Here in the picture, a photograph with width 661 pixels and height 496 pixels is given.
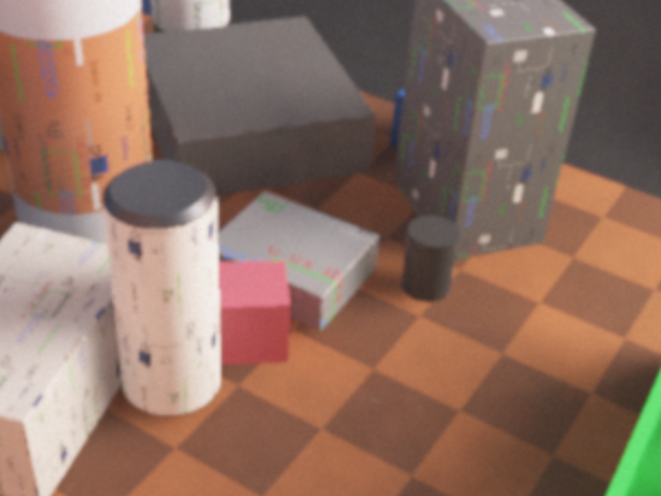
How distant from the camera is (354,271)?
24.09 inches

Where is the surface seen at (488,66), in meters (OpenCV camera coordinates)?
(0.088, -0.101, 0.569)

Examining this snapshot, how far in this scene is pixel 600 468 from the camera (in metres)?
0.526

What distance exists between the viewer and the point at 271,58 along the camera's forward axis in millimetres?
756

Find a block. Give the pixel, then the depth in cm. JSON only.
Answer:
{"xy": [253, 312], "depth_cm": 54.8}

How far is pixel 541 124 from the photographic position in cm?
60.9

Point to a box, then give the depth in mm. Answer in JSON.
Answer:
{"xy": [255, 106], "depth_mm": 701}

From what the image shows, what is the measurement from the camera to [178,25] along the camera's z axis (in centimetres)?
79.3

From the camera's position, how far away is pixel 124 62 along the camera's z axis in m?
0.567

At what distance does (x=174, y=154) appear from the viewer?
2.235ft

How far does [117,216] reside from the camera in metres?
0.458
